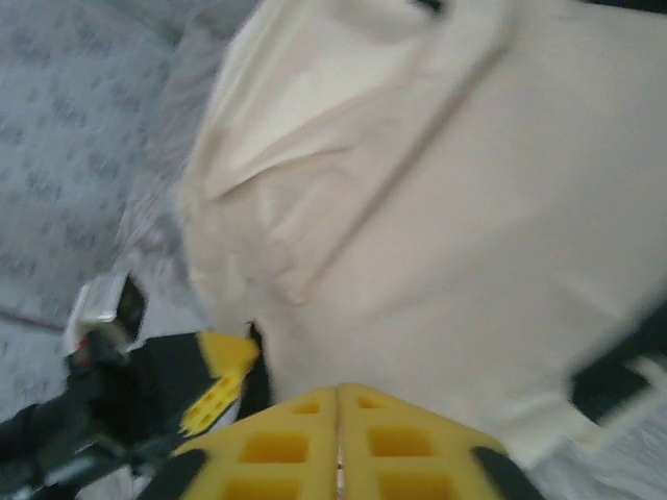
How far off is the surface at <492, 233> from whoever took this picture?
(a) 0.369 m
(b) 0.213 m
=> b
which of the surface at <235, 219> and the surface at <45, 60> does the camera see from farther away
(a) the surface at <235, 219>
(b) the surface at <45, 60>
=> b
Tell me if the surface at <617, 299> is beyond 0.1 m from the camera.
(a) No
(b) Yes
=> b
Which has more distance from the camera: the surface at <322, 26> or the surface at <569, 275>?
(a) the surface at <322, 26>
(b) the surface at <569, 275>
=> a
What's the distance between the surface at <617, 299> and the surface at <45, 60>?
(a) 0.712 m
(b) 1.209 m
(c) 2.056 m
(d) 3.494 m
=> a
